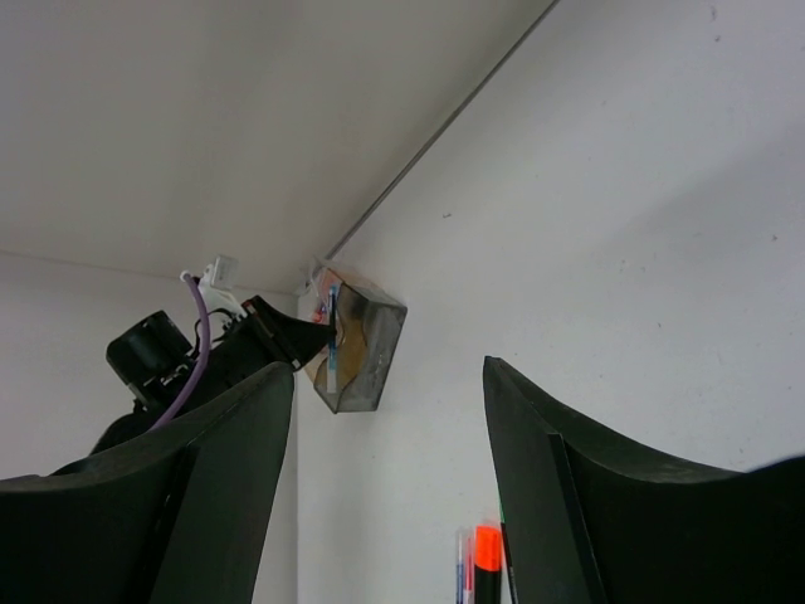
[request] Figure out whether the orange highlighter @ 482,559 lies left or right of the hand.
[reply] right
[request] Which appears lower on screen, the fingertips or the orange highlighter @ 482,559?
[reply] the orange highlighter @ 482,559
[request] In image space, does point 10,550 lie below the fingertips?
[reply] yes
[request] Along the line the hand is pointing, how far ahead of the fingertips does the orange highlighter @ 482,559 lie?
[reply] approximately 28 millimeters
